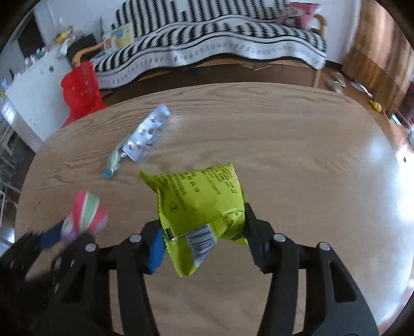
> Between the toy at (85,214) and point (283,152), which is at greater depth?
I think point (283,152).
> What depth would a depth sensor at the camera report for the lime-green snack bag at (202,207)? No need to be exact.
Roughly 9 centimetres from the viewpoint.
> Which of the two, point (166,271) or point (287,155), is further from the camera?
The more distant is point (287,155).
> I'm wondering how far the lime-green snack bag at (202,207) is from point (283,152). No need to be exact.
Roughly 16 centimetres in a straight line.
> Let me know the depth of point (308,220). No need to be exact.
Estimated at 16 centimetres.
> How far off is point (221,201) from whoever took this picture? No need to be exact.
10 centimetres, roughly.
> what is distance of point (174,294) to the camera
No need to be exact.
Roughly 13 centimetres from the viewpoint.
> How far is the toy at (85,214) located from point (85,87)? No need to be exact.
The distance is about 101 centimetres.
